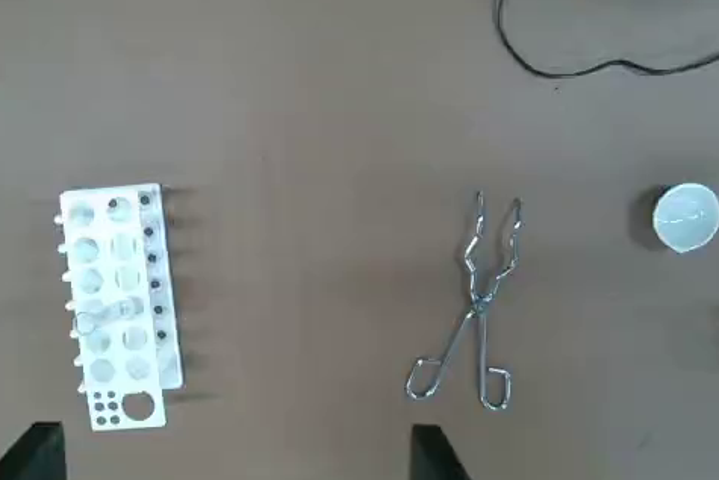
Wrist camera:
Query: To grasp the small white dish at column 686, row 218, what opening width is needed? Round it.
Result: roughly 0.07 m
